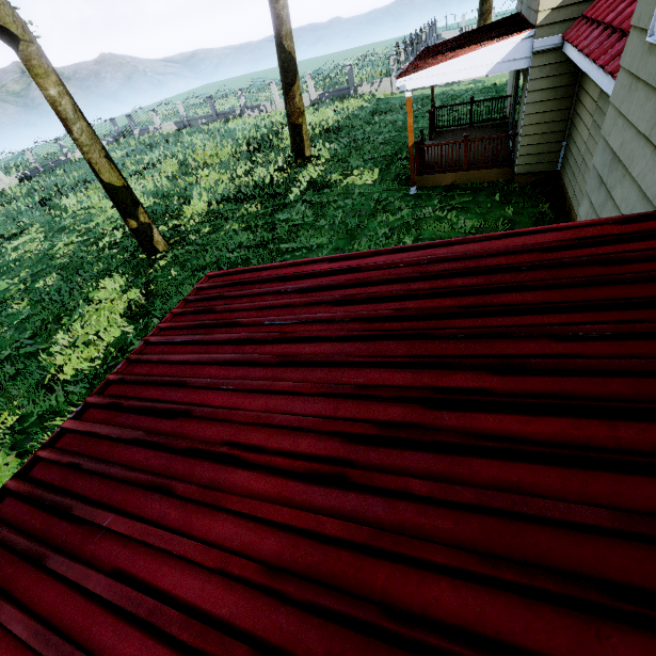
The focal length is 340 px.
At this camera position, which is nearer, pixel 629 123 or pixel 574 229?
pixel 574 229

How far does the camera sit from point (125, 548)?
1.30 metres

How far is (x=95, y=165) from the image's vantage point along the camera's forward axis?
9.93 meters

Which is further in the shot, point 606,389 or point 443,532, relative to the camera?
point 606,389

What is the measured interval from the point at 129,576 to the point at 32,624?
34 centimetres

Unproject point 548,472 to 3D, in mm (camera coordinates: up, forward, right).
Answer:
(-424, 1009, 651)

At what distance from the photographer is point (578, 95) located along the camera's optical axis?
7.93 meters

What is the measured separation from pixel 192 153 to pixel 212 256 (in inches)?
626

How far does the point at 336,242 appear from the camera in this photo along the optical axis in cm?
969

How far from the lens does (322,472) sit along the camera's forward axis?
1.24 meters

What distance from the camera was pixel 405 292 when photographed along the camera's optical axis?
186 centimetres

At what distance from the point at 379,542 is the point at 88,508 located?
128 cm

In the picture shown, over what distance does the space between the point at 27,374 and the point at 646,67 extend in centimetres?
1082

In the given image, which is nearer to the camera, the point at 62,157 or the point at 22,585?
the point at 22,585

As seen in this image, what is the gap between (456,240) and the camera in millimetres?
2083

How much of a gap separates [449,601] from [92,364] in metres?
8.81

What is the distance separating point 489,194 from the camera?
981 cm

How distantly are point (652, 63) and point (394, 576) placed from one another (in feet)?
11.0

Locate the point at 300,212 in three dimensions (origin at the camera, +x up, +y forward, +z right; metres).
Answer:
(3.90, 11.50, -0.94)

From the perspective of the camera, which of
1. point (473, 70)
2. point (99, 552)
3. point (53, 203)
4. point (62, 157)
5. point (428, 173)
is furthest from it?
point (62, 157)

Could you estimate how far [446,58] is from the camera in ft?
28.6

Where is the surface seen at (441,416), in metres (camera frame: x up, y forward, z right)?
(-0.33, 1.26, 0.42)

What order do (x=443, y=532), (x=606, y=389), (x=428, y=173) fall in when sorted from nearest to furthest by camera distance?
(x=443, y=532) → (x=606, y=389) → (x=428, y=173)
